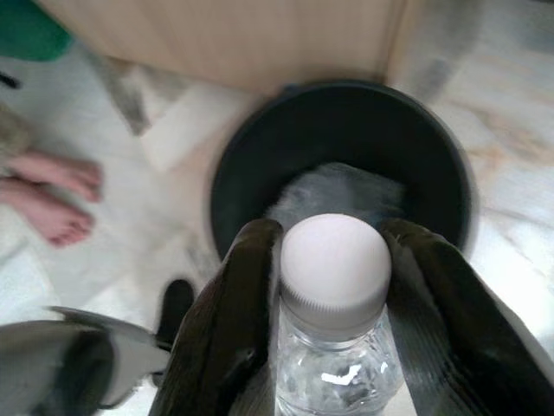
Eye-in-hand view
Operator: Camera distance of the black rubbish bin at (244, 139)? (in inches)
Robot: 17.1 inches.
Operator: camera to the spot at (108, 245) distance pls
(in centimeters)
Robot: 73.6 centimeters.
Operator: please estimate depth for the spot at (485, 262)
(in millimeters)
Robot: 649 millimeters.
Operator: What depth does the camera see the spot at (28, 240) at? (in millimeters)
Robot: 768 millimeters.
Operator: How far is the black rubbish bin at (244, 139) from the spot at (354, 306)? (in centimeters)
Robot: 37.3 centimeters.
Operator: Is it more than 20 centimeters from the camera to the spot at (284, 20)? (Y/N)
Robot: Y.
